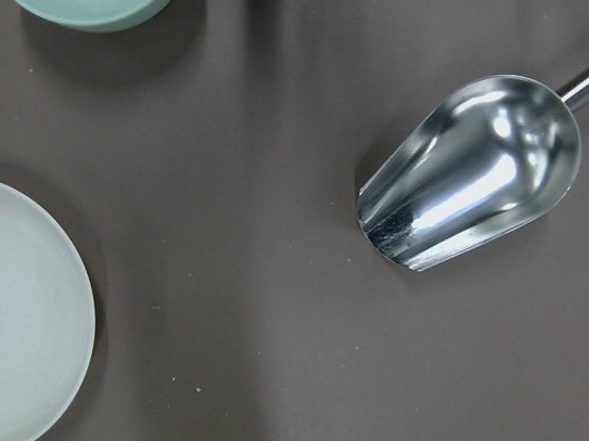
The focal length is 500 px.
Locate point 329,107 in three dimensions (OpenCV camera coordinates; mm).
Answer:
(25, -81, 361)

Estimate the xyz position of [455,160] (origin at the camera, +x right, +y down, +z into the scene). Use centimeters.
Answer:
(10.7, -4.0, 33.4)

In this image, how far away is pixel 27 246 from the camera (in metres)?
0.36

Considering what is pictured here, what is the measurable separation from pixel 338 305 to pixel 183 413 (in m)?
0.14

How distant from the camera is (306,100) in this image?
36.1 centimetres

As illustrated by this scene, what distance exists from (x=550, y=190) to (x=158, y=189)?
26.7 cm

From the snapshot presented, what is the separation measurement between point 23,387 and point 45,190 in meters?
0.14

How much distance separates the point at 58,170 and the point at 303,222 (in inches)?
7.17

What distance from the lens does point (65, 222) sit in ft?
1.19

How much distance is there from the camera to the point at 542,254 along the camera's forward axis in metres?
0.36

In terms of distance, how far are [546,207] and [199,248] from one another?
236mm

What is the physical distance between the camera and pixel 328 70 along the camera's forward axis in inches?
14.23

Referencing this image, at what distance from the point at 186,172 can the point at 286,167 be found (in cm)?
7.3

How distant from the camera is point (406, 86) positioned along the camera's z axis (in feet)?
1.18

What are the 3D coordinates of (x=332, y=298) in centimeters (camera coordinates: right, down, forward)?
(2.7, 5.6, 35.9)

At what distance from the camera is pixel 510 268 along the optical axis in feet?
1.17

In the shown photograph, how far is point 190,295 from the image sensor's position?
0.36 metres

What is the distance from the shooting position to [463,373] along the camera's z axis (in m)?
0.36
